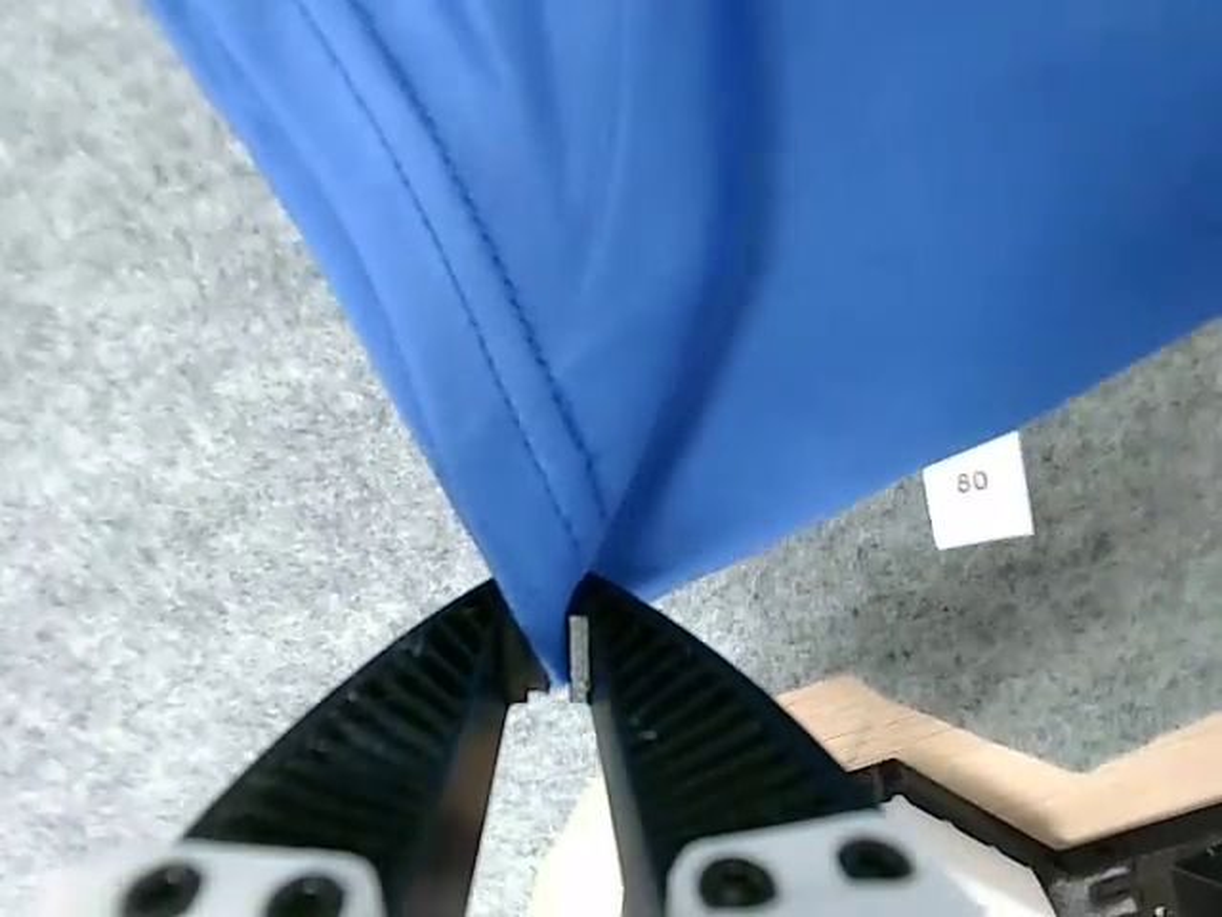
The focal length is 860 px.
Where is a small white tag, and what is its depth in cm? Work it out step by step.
Location: (974, 488)
Endpoints: (926, 500), (1025, 483)
Apparent size = √((1025 - 926)² + (500 - 483)²) = 100 px
Physical size ≈ 1.9 cm
Depth = focal length · physical size / apparent size = 860 · 1.9 / 100 = 16.3 cm
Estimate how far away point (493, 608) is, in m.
0.122
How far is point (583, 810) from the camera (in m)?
0.214
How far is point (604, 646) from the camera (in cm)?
11.5
